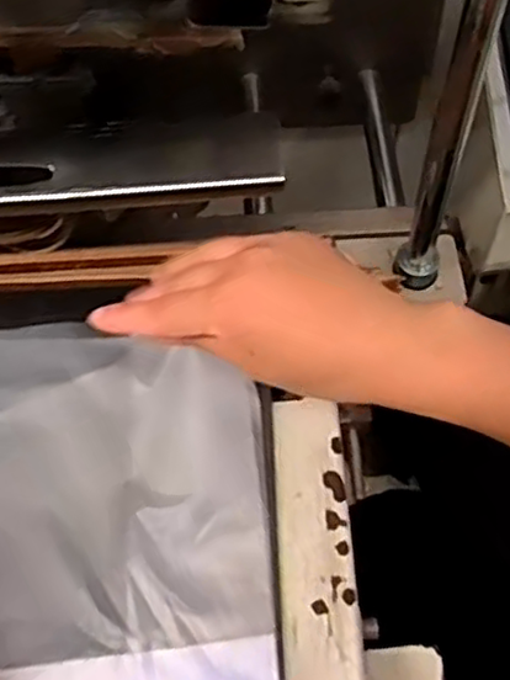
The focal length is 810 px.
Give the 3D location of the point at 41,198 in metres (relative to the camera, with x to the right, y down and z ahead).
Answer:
(-0.133, -0.091, 0.520)

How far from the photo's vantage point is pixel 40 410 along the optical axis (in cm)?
43.1

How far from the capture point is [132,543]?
0.40m

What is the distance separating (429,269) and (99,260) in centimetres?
23.4

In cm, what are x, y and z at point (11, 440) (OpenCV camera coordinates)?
(-11.8, 4.6, 42.8)

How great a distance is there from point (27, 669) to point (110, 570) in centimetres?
4.9

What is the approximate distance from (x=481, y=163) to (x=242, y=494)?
0.33 m

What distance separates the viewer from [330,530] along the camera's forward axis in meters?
0.41

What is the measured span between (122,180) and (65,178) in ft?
0.12

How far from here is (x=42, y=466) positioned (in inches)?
16.56

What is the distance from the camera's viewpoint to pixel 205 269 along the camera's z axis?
379 millimetres

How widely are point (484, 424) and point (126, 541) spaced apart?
6.85 inches

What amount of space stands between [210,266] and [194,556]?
0.432ft

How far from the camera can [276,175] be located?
1.676 feet

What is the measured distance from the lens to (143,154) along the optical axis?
1.722 ft

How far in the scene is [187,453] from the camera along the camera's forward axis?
40.6 cm

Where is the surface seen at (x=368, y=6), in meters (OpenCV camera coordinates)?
(0.103, -0.305, 0.697)

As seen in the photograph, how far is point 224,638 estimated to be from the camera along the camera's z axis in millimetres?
382
